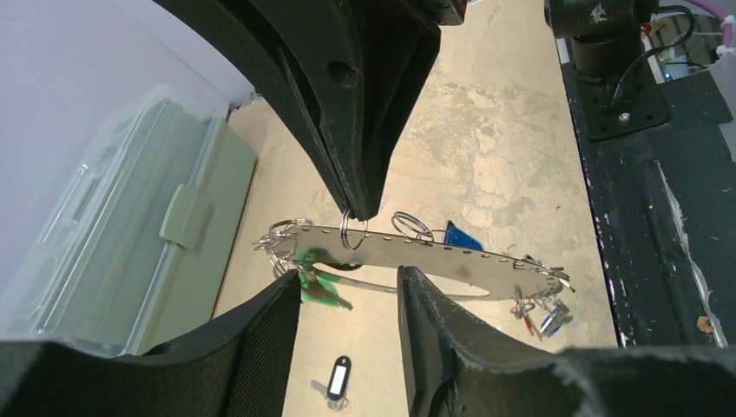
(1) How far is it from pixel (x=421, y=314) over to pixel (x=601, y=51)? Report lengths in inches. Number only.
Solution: 15.2
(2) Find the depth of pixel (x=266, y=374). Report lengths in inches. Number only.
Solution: 3.8
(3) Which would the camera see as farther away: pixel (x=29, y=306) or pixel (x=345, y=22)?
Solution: pixel (x=29, y=306)
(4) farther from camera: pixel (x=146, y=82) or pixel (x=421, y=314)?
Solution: pixel (x=146, y=82)
